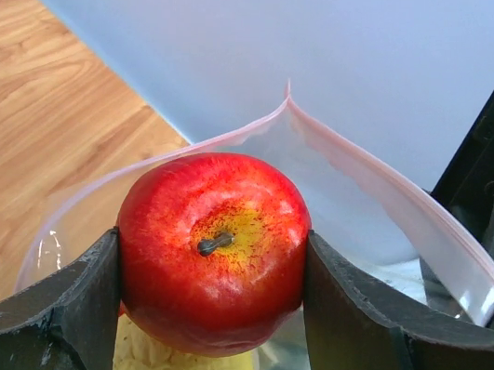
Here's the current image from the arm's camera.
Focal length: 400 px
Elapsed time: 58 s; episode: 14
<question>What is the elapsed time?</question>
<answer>58 s</answer>
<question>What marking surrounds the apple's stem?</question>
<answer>A yellow, streaky patch</answer>
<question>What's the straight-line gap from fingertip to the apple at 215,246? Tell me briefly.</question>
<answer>The apple at 215,246 is located 2.9cm from the end effector's fingertips.</answer>
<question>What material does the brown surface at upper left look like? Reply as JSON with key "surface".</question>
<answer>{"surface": "wood"}</answer>
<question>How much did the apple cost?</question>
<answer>I can't tell the apple's price from a photo.</answer>
